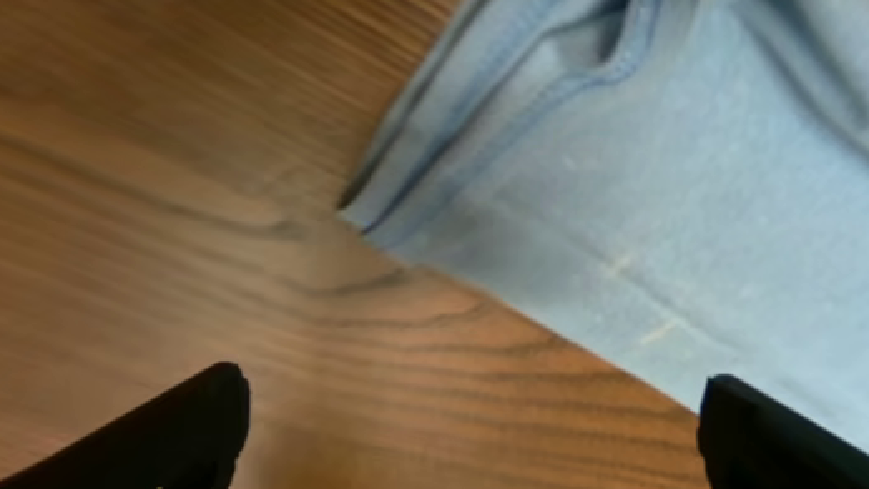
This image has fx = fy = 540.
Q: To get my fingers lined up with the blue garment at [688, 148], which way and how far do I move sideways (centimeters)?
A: Right: 7 cm.
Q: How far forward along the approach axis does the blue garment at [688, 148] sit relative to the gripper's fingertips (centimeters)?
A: 9 cm.
